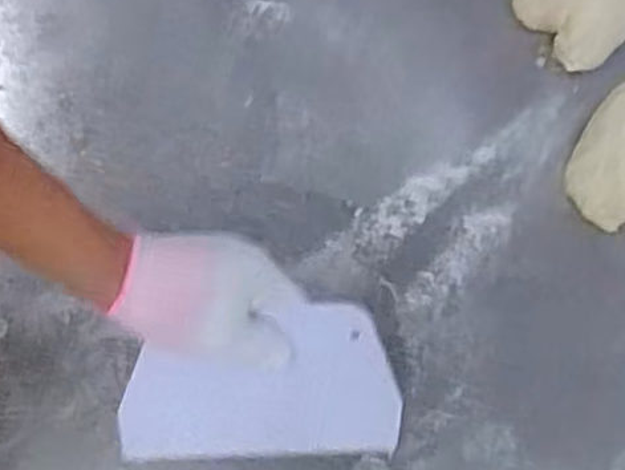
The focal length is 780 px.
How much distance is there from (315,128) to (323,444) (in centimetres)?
26.0

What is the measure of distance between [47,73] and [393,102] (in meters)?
0.285

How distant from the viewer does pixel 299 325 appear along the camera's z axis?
0.496 meters

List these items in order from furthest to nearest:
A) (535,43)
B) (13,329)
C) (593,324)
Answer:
(535,43), (593,324), (13,329)

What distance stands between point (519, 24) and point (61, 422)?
496mm

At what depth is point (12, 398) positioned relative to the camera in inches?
21.93

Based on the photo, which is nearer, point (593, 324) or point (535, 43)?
point (593, 324)

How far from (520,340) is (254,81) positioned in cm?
29.8

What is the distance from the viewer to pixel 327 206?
25.04 inches

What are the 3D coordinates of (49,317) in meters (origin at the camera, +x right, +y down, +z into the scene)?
(-0.201, 0.063, 0.576)

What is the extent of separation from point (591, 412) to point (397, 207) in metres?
0.214

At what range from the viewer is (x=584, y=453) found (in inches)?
23.77

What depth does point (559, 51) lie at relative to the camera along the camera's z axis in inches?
27.01

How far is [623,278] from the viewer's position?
25.61 inches

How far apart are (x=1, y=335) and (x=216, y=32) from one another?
1.014 feet

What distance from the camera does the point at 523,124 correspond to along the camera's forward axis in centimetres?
67.9

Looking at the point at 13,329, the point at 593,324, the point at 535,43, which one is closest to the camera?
the point at 13,329

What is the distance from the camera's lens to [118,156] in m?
0.632

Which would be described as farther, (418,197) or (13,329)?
(418,197)

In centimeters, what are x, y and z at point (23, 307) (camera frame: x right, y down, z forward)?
(-22.1, 5.5, 57.6)

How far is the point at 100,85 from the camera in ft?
2.116

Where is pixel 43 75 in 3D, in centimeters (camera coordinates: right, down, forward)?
(-22.2, -13.1, 64.0)
